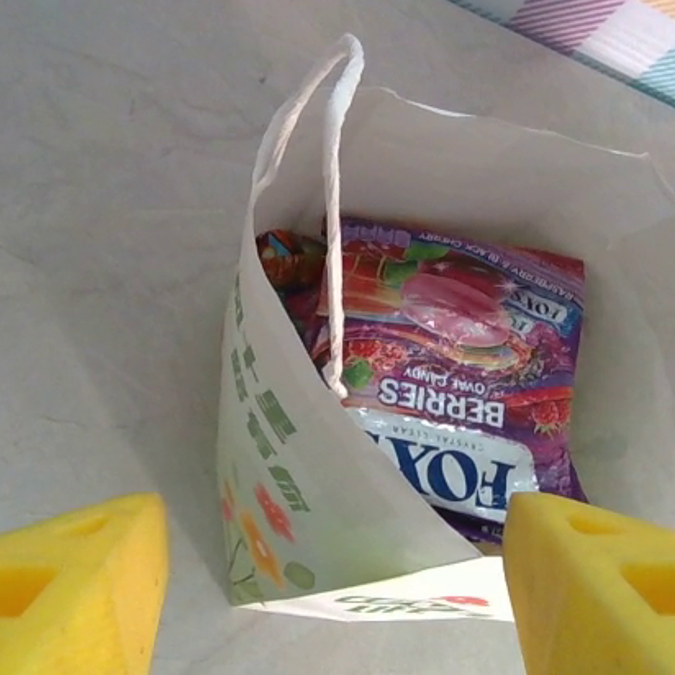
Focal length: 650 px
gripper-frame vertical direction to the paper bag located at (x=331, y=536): down
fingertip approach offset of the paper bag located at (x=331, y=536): 9 centimetres
